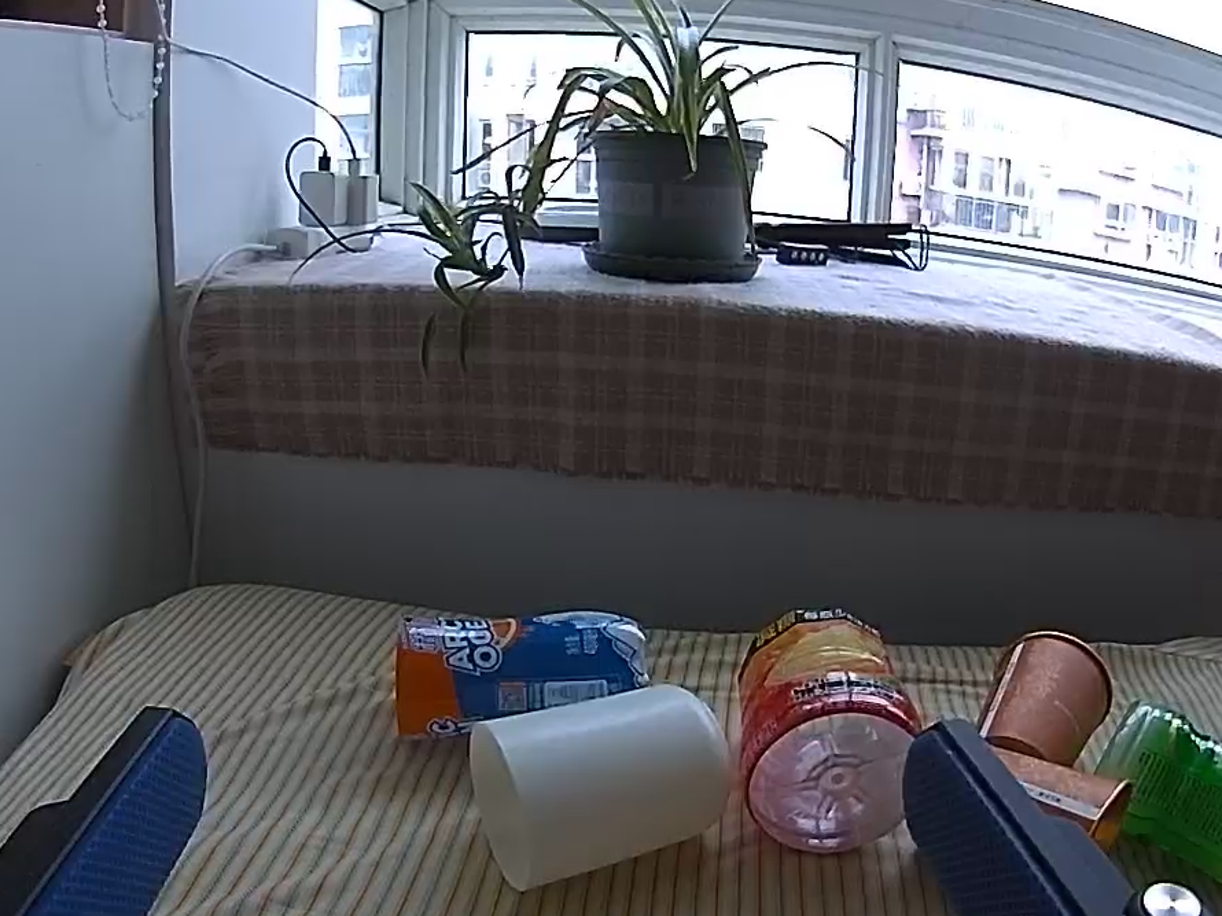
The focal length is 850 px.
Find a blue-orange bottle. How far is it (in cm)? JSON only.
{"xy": [518, 663], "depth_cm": 40.2}
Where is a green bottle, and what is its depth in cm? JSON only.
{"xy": [1202, 801], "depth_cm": 28.9}
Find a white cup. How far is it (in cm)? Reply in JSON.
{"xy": [599, 801], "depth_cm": 31.3}
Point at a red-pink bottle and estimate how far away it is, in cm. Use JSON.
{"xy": [819, 727], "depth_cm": 32.8}
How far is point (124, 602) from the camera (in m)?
0.59
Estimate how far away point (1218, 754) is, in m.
0.30
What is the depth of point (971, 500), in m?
0.58
